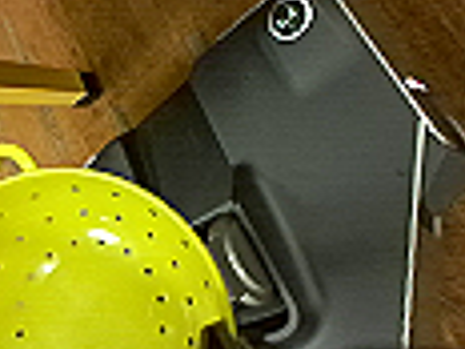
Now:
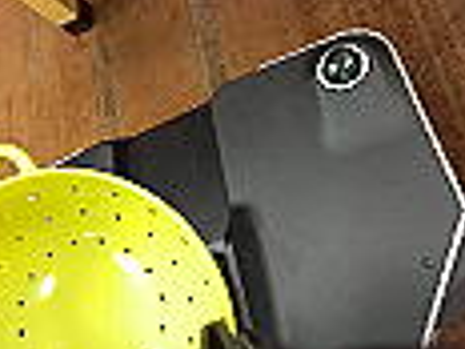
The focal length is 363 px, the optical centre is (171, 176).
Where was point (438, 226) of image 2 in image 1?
[402, 139]
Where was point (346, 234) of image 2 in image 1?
[331, 165]
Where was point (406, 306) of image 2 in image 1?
[392, 212]
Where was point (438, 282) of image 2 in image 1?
[412, 185]
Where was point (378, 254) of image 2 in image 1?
[360, 175]
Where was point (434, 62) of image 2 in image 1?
out of view
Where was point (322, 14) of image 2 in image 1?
out of view
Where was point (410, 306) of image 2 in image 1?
[395, 211]
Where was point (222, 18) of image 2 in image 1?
out of view
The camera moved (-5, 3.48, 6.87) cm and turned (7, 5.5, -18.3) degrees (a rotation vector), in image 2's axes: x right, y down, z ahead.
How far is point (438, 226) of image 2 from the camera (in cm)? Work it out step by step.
Match in image 1: (402, 139)
Lens distortion: small
Without the rotation = (402, 139) rotated by (-7, -5.5, 18.3) degrees = (351, 249)
Disparity in x = 351 - 438 = -87 px
Pixels from centre = 351 - 171 = 180 px
Depth = (focal length * move right - pixels from centre * move ahead) / disparity = (363 * (-5) - 180 * 6.87) / (-87) = (-1815 - 1236.6) / (-87) = -3051.6 / (-87) = 35.1 cm
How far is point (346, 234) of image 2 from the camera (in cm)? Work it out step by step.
Match in image 1: (331, 165)
Lens distortion: small
Without the rotation = (331, 165) rotated by (-7, -5.5, 18.3) degrees = (282, 253)
Disparity in x = 282 - 346 = -64 px
Pixels from centre = 282 - 171 = 111 px
Depth = (focal length * move right - pixels from centre * move ahead) / disparity = (363 * (-5) - 111 * 6.87) / (-64) = (-1815 - 762.57) / (-64) = -2577.57 / (-64) = 40.3 cm
